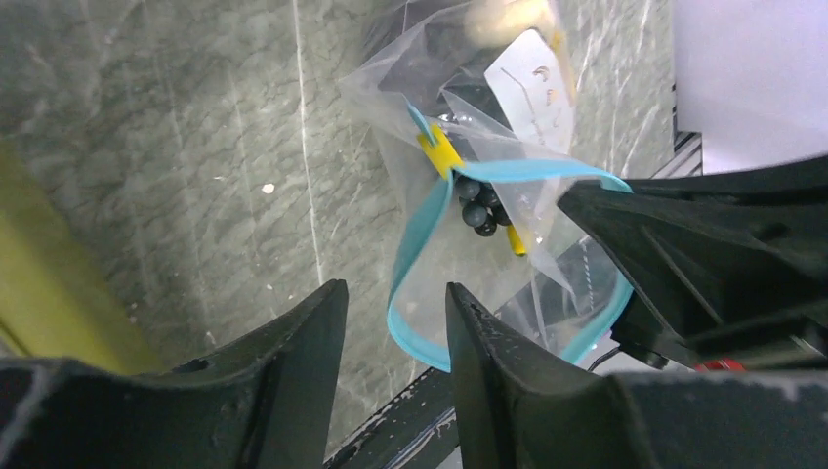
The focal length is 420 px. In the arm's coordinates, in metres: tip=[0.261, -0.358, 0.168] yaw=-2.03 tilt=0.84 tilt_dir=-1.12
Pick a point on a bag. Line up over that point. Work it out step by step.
Bag: at (504, 53)
Going straight down, the gripper lands at: (267, 211)
Error right in the picture ≈ 0.090 m
Error up in the picture ≈ 0.091 m
Picture right, in the arm's axes = (cos(yaw), sin(yaw)) = (cos(-2.03), sin(-2.03)) = (-0.443, -0.896)
Picture up, in the arm's axes = (-sin(yaw), cos(yaw)) = (0.896, -0.443)
Move = error right × picture right + error up × picture up = 0.090 × (-0.443, -0.896) + 0.091 × (0.896, -0.443) = (0.042, -0.121) m
New position = tip + move = (0.261, -0.358) + (0.042, -0.121) = (0.303, -0.479) m
Distance to move = √(0.042² + (-0.121)²) = 0.128 m
Lined up to begin with (within 0.02 m)? 0.128 ≥ 0.02, so no
